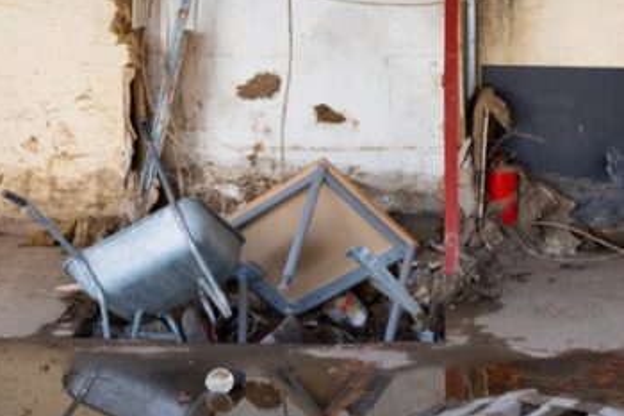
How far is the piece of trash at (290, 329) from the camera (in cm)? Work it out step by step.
Edges: (259, 341), (314, 340)
Real size ≈ 28.7 cm
Size in the image = √((314 - 259)² + (341 - 340)²) = 55 px
Focal length ≈ 1530 px
Distance from the camera = focal length × real size / size in the image = 1530 × 28.7 / 55 = 798.4 cm
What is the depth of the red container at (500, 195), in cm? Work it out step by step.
Edges: (504, 164), (504, 224)
Real size ≈ 36.5 cm
Size in the image = 224 - 164 = 60 px
Distance from the camera = focal length × real size / size in the image = 1530 × 36.5 / 60 = 930.8 cm
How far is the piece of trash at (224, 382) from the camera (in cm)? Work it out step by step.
Edges: (204, 380), (244, 380)
Real size ≈ 17.8 cm
Size in the image = 244 - 204 = 40 px
Distance from the camera = focal length × real size / size in the image = 1530 × 17.8 / 40 = 680.9 cm
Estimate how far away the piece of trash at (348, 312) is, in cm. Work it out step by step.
Edges: (323, 311), (367, 311)
Real size ≈ 24.6 cm
Size in the image = 367 - 323 = 44 px
Distance from the camera = focal length × real size / size in the image = 1530 × 24.6 / 44 = 855.4 cm
